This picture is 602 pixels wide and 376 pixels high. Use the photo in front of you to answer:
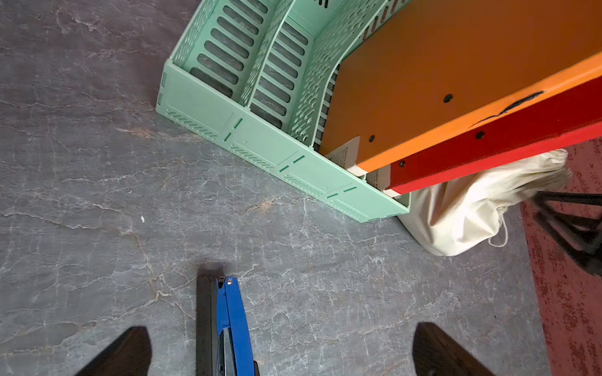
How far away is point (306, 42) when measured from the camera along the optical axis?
46.2cm

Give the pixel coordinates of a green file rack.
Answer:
(253, 64)

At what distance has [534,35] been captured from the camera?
0.199 meters

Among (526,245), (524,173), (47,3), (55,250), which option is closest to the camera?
(55,250)

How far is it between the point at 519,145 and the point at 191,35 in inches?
12.77

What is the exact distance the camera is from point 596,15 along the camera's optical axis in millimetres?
171

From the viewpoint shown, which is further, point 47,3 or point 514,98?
point 47,3

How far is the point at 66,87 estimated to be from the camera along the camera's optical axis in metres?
0.263

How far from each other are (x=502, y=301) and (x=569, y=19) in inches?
23.24

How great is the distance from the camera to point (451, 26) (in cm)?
27.9

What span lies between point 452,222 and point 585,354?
0.594 m

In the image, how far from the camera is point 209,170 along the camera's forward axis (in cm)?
32.7

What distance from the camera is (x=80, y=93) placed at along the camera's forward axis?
27.0 cm

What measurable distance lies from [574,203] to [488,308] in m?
0.308

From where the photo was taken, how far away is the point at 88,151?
26.3 cm

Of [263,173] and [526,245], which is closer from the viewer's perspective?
[263,173]

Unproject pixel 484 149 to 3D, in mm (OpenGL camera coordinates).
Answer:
(163, 33, -260)

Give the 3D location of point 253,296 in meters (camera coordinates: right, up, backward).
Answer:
(-0.057, -0.118, -0.323)

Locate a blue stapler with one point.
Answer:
(227, 359)
